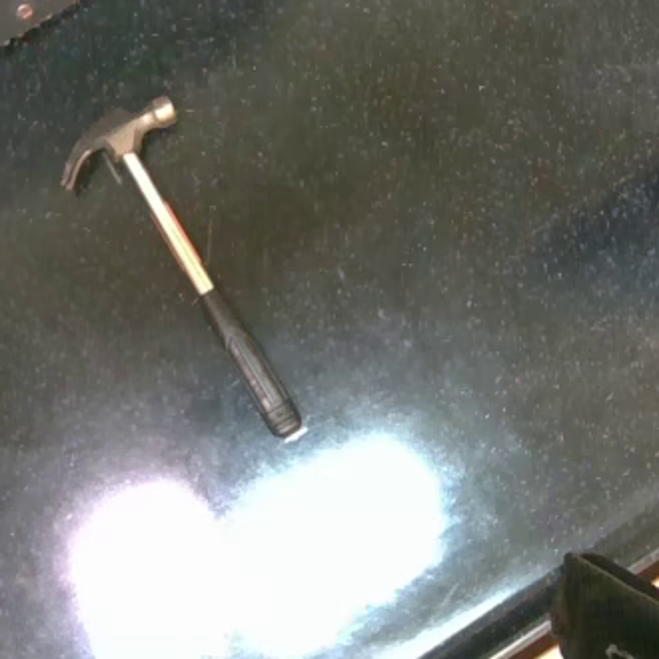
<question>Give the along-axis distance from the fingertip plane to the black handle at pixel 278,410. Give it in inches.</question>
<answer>roughly 8.2 inches</answer>
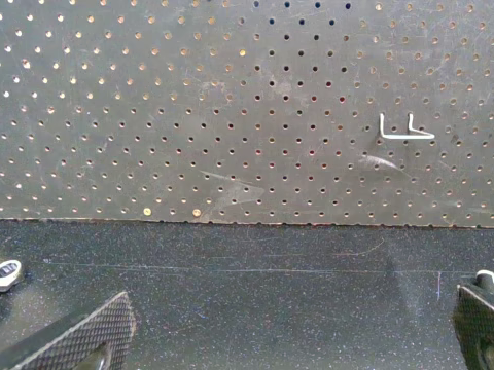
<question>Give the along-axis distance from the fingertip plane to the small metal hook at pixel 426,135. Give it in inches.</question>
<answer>roughly 8.9 inches</answer>
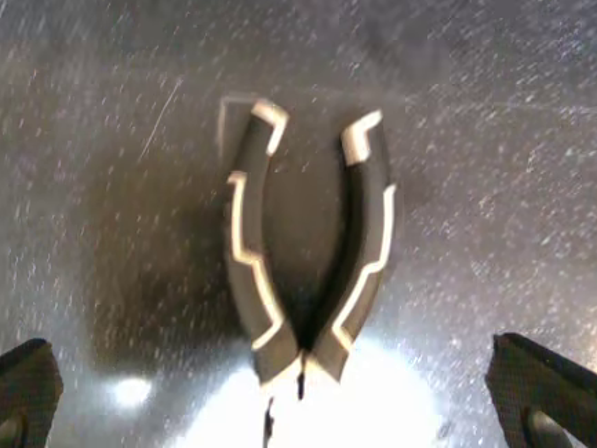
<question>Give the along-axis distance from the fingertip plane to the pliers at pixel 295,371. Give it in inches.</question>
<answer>roughly 1.4 inches</answer>
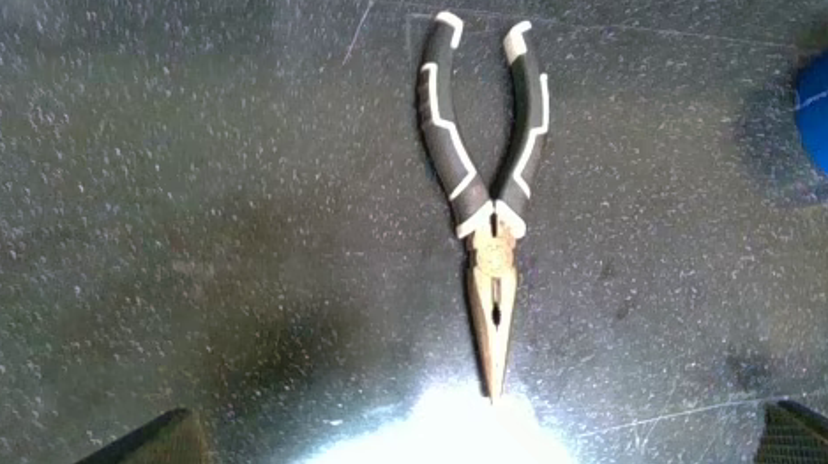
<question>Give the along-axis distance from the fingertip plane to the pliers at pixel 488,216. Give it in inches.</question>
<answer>roughly 5.7 inches</answer>
